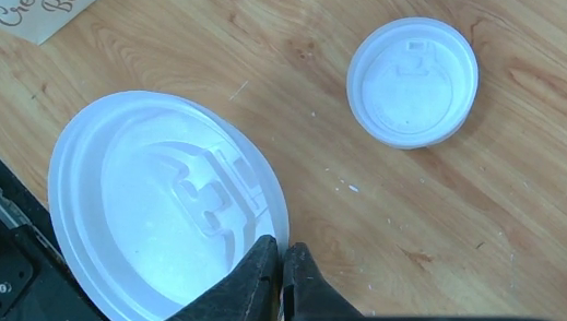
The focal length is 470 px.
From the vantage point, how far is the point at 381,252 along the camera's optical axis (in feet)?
1.200

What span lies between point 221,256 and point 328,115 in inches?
9.81

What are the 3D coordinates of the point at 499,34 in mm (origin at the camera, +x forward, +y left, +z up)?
(357, -165, 96)

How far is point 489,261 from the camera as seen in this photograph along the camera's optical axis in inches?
13.43

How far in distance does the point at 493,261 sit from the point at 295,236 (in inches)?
6.10

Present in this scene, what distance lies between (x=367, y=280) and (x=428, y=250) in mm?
53

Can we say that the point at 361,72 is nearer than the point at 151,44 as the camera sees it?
Yes

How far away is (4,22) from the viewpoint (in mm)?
439

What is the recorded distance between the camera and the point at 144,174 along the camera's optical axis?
0.163m

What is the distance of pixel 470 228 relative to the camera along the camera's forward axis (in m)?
0.348

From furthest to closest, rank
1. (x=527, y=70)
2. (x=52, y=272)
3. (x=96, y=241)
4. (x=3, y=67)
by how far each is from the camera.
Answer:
(x=3, y=67), (x=52, y=272), (x=527, y=70), (x=96, y=241)

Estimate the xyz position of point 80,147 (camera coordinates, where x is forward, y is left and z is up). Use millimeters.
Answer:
(162, 69, 4)

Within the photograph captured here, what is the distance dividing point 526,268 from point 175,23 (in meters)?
0.362

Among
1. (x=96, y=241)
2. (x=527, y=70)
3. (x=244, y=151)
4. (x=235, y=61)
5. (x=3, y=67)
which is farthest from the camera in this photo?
(x=3, y=67)

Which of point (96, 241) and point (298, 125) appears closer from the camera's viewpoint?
point (96, 241)

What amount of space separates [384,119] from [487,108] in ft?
0.271

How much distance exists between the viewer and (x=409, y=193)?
0.364 meters

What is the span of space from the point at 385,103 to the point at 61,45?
0.331m

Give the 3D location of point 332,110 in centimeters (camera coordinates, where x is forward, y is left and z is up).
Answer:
(39.0, -4.1, 4.0)

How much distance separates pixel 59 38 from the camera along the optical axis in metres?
0.480

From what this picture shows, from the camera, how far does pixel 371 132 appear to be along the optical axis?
347 millimetres

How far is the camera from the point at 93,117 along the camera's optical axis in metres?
0.156

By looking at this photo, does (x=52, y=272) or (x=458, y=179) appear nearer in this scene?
(x=458, y=179)
